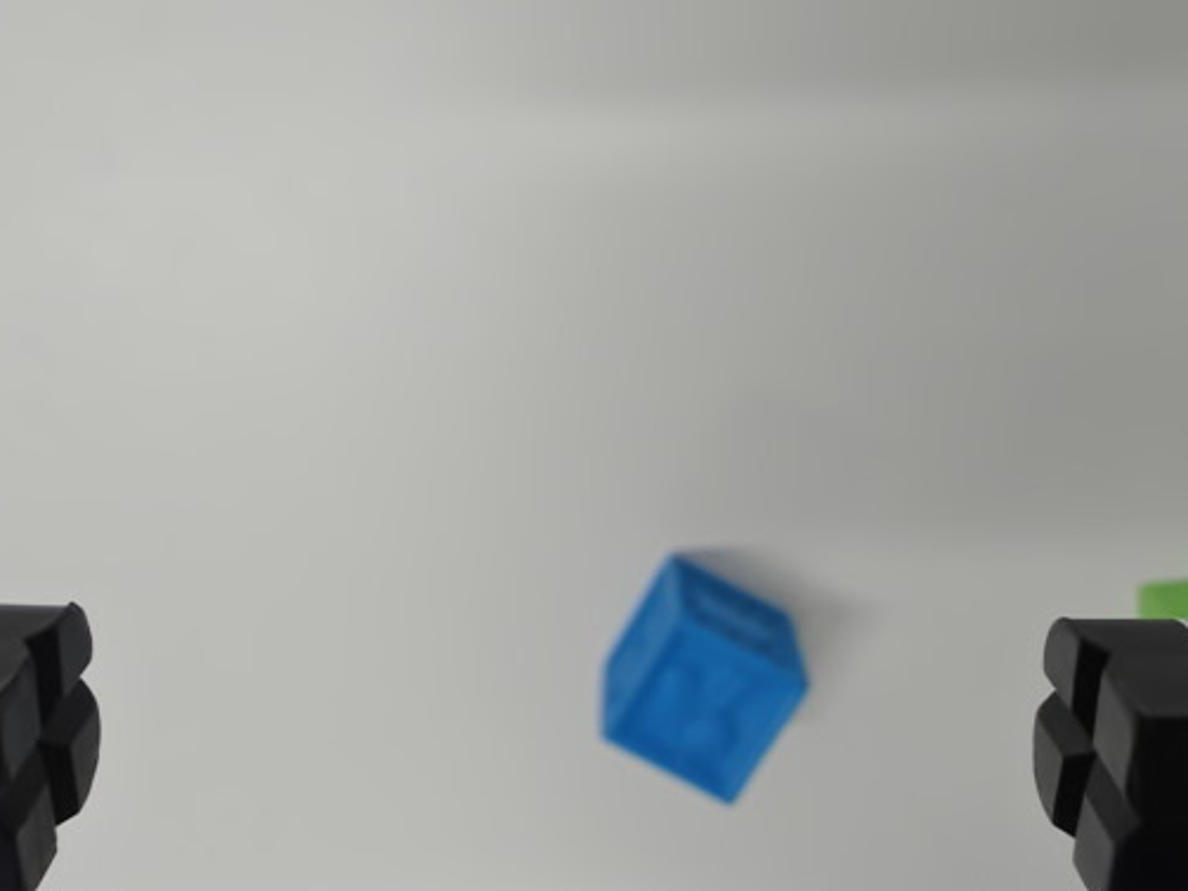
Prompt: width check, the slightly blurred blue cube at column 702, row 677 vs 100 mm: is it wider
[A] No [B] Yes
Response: [A]

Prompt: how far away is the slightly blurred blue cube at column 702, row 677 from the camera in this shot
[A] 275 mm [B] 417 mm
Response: [B]

